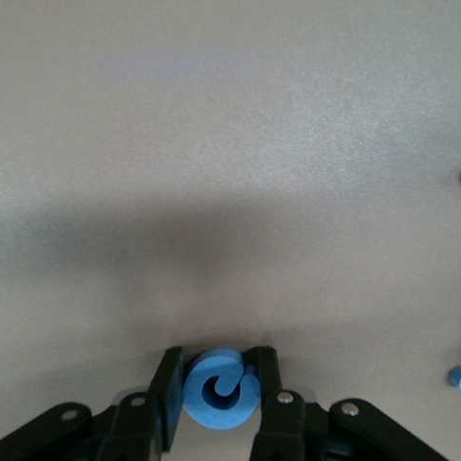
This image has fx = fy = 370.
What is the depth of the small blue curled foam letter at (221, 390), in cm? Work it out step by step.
Physical span ~ 3.1 cm
Opposite edges: (221, 348), (221, 428)
Span in pixels = 428 - 348 = 80 px
Depth = focal length * physical span / span in pixels = 370 * 3.1 / 80 = 14.3 cm
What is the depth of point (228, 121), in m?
0.144
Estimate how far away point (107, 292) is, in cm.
15.1
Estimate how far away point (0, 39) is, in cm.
13.9
